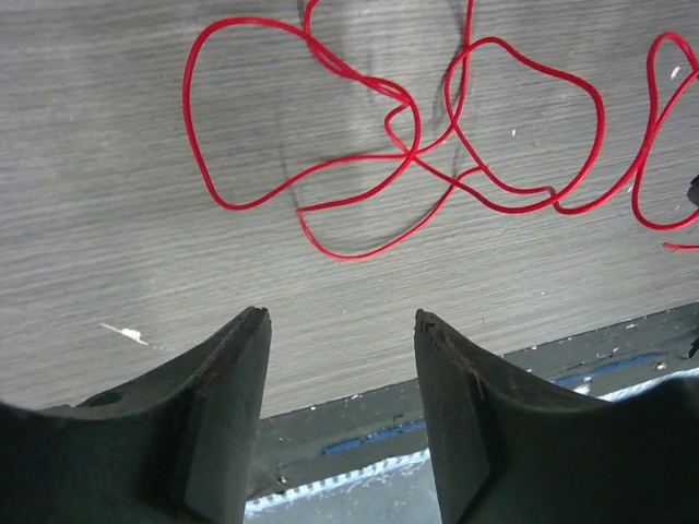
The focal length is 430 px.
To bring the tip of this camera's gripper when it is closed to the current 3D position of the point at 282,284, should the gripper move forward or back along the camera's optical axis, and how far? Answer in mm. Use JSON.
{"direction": "forward", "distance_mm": 58}

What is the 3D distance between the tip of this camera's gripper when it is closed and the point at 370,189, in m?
0.064

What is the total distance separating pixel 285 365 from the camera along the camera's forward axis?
0.246 metres

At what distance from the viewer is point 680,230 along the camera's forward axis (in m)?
0.273

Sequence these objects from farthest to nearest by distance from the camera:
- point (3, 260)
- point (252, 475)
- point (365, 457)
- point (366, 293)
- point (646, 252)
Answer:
1. point (365, 457)
2. point (252, 475)
3. point (646, 252)
4. point (366, 293)
5. point (3, 260)

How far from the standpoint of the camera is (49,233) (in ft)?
0.521

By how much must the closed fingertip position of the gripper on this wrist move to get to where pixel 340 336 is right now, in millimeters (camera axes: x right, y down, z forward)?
(-3, 23, 95)

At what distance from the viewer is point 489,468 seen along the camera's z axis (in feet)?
0.238

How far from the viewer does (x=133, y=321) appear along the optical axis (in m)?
0.196

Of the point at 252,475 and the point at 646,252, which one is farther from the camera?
the point at 252,475

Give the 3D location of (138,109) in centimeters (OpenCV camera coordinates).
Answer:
(-7.1, -5.1, 14.1)

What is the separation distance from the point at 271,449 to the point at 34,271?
0.637 ft

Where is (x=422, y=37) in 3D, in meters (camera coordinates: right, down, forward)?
(0.026, -0.081, 0.152)

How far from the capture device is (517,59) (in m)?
0.168

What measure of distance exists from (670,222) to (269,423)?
284mm

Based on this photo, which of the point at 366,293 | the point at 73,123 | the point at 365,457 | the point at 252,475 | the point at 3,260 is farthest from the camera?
the point at 365,457

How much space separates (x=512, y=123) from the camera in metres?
0.186

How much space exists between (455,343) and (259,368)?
6.0cm

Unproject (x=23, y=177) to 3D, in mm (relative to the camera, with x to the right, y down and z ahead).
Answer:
(-111, -30, 144)

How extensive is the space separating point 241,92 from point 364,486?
0.347 metres

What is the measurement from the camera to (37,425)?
0.042 metres

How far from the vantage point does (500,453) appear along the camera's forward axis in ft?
0.222

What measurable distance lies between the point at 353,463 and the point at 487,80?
0.295 meters

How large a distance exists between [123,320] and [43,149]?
8.3 centimetres

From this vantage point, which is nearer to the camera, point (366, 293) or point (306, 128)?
point (306, 128)

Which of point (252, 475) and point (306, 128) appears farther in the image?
point (252, 475)

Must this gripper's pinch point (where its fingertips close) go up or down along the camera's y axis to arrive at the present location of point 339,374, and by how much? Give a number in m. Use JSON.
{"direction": "down", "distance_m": 0.051}
